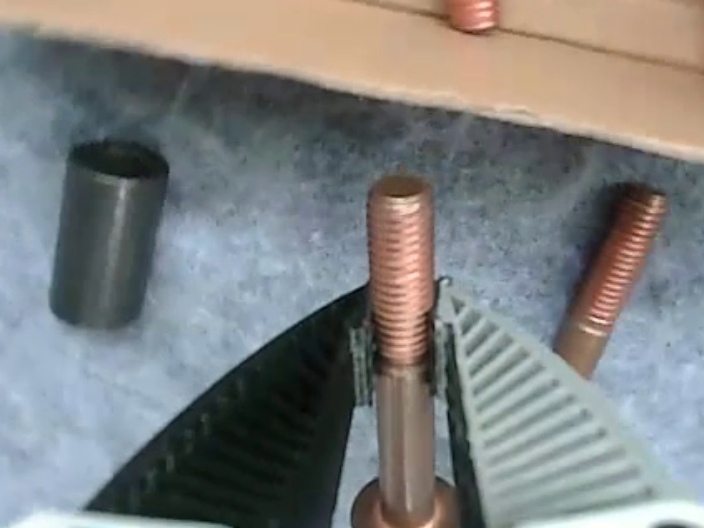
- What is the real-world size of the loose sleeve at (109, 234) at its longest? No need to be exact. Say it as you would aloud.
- Thirty-six millimetres
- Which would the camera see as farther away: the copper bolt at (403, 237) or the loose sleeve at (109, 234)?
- The loose sleeve
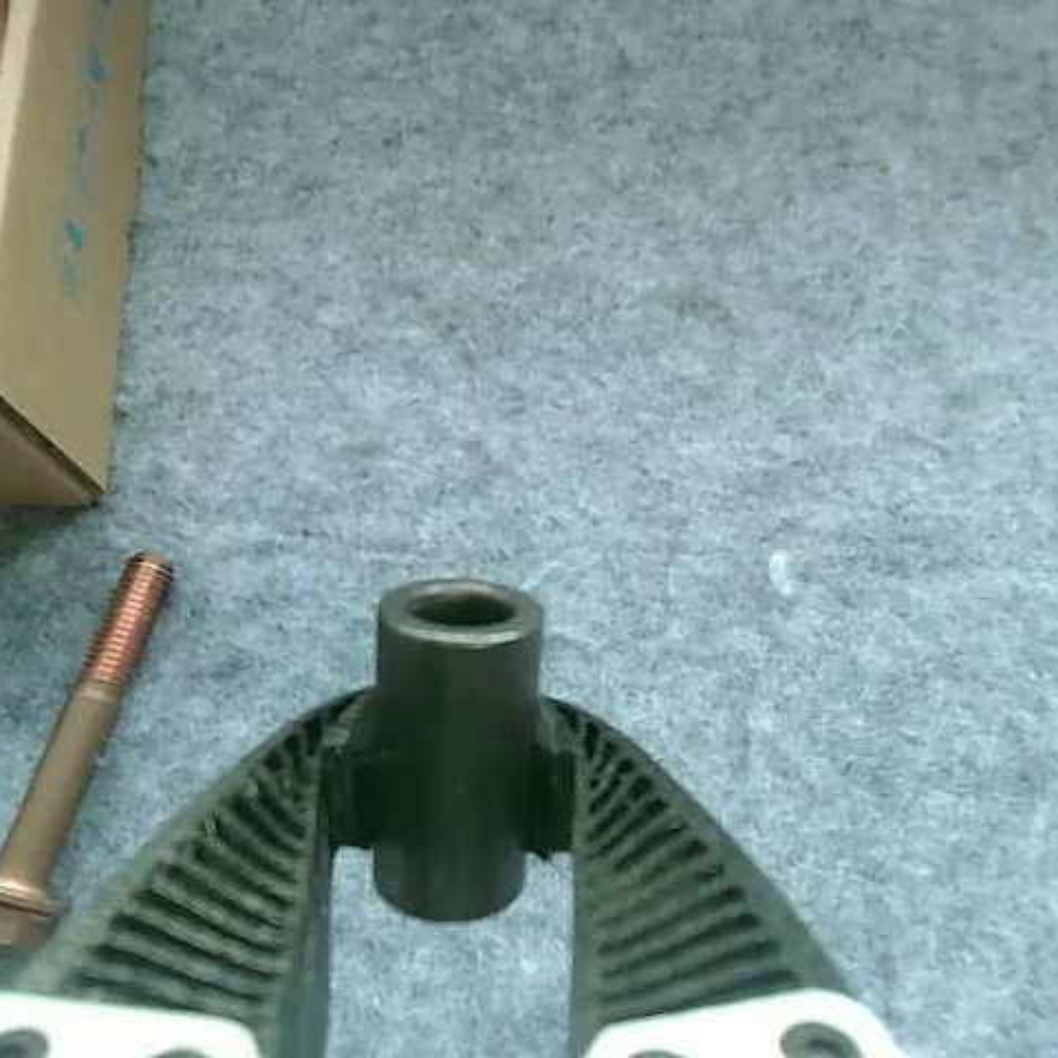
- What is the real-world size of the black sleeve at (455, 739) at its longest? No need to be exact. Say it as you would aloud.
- Thirty-eight millimetres
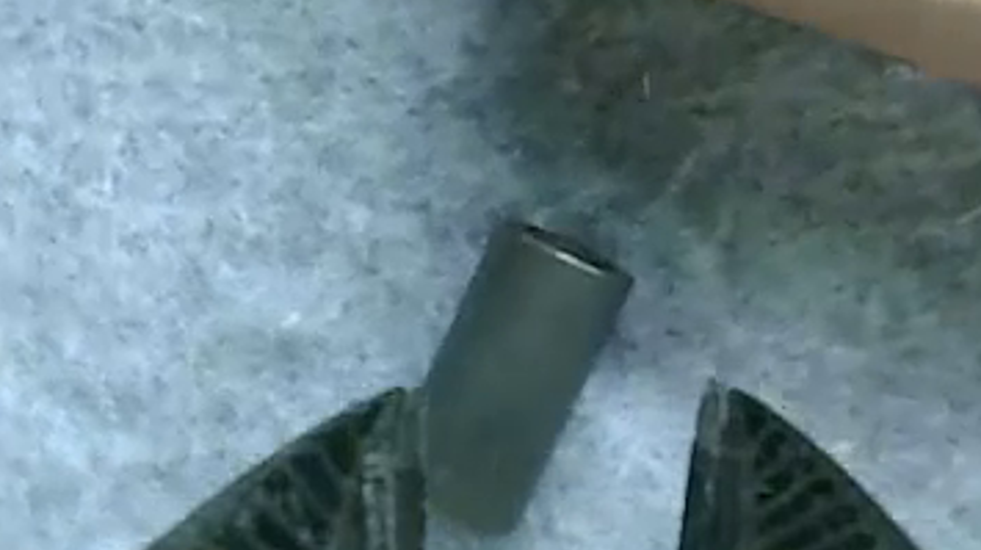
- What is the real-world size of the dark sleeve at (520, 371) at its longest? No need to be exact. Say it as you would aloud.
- Thirty-six millimetres
